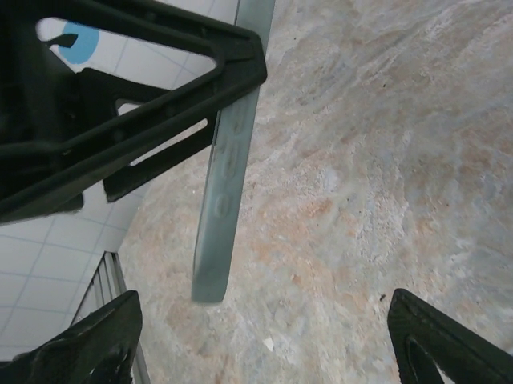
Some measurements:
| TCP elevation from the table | 123 mm |
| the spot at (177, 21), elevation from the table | 173 mm |
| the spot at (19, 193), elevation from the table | 190 mm |
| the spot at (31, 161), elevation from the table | 191 mm |
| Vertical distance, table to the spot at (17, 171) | 192 mm |
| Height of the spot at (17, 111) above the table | 197 mm |
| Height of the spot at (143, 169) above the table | 144 mm |
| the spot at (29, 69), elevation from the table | 198 mm |
